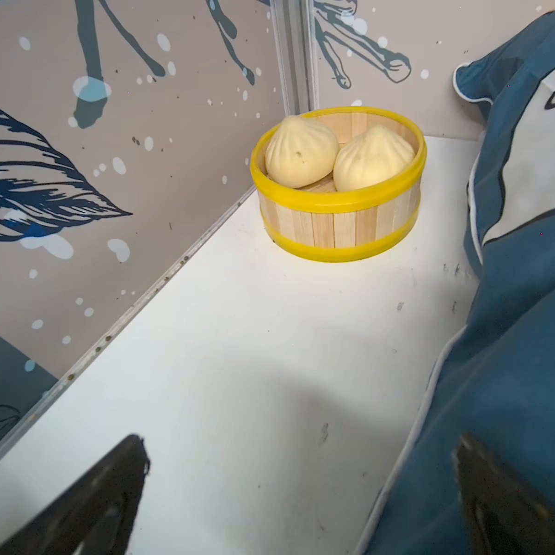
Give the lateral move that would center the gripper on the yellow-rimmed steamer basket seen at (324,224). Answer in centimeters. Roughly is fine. 2 cm to the right
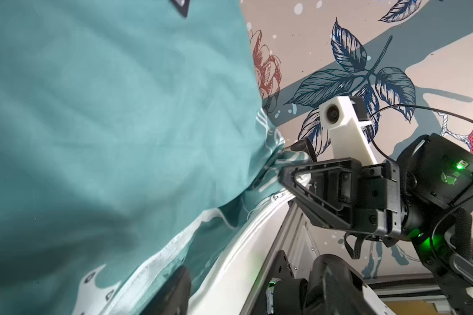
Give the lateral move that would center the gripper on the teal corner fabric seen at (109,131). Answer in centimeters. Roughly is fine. 6 cm to the left
